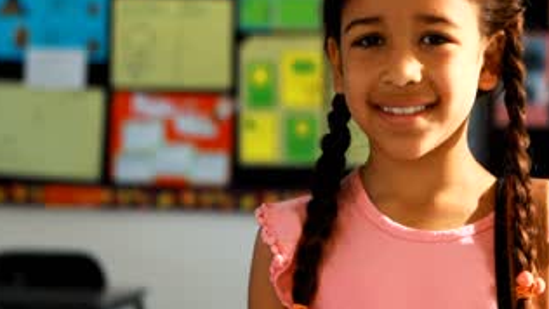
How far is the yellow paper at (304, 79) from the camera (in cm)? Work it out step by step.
Edge pixels: (301, 50), (301, 108)
Real span ≈ 24.0 cm
Span in pixels = 108 - 50 = 58 px
Focal length ≈ 1210 px
Distance from the camera = focal length * real span / span in pixels = 1210 * 24.0 / 58 = 500.7 cm
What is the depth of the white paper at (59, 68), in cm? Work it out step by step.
Edge pixels: (23, 66), (87, 68)
Real span ≈ 26.7 cm
Span in pixels = sqrt((87 - 23)^2 + (68 - 66)^2) = 64 px
Distance from the camera = focal length * real span / span in pixels = 1210 * 26.7 / 64 = 504.8 cm
